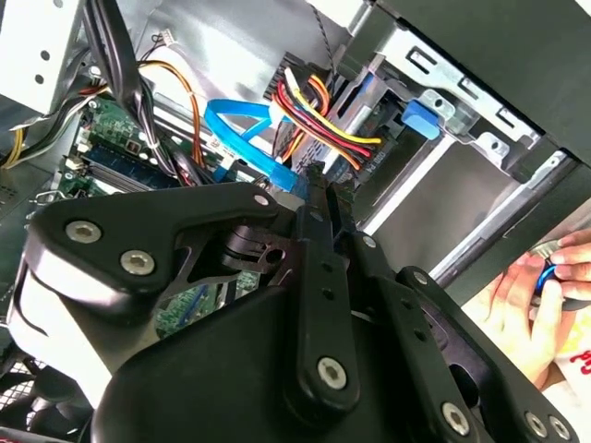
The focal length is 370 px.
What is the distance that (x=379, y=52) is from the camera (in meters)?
0.13

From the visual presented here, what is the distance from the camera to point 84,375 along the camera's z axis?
6.6cm

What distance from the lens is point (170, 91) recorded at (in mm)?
296

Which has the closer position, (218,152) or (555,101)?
(555,101)

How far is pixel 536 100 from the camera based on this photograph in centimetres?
14.0

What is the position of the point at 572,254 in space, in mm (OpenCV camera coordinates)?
(276, 34, 359)

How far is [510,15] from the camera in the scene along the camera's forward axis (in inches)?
4.91

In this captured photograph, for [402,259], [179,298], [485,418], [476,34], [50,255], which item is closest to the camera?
[50,255]

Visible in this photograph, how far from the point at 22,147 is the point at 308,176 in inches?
10.85

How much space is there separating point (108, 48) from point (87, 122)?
0.14 m

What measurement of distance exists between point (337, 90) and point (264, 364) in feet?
0.64

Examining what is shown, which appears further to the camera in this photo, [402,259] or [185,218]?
[402,259]

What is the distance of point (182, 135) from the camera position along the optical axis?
1.031 feet

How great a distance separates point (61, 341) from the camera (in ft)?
0.22

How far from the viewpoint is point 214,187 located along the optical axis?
0.346 ft

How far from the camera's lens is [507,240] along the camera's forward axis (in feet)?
0.57

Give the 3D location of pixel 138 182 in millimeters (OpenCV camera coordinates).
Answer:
(-123, -30, 291)

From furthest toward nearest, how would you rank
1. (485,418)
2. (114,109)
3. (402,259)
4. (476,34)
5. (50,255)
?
(114,109) > (402,259) > (476,34) > (485,418) > (50,255)

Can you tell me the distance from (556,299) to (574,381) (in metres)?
0.26

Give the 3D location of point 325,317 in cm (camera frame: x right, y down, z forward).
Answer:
(0.6, 2.0, 7.5)

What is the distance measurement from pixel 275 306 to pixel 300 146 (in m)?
0.17

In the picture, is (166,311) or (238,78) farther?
(166,311)

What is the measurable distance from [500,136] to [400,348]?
12.6cm
